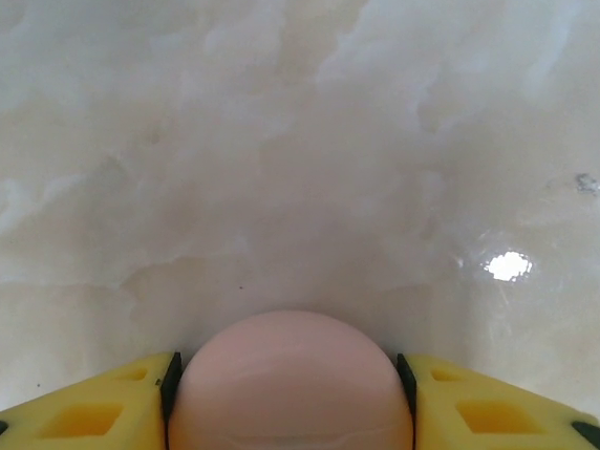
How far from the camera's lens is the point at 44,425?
64 millimetres

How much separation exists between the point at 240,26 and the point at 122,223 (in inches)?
1.83

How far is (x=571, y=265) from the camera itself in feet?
0.295

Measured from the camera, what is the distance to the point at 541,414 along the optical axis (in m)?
0.066

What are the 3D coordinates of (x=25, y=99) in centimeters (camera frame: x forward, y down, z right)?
(8.0, -2.5, -5.5)

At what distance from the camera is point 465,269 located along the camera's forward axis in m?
0.090

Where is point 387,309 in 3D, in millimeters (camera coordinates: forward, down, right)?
(91, 19, 19)

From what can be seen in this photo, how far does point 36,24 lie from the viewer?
7.7 cm

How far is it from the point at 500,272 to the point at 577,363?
3.0cm

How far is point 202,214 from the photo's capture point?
0.282 feet

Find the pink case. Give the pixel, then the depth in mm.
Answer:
(291,411), 73 mm

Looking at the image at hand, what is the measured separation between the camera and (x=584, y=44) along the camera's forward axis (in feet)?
0.263

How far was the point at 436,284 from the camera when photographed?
0.090 m

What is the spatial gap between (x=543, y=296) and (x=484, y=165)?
0.107 feet

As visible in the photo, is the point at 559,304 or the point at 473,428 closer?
the point at 473,428

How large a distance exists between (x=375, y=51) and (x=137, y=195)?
56mm
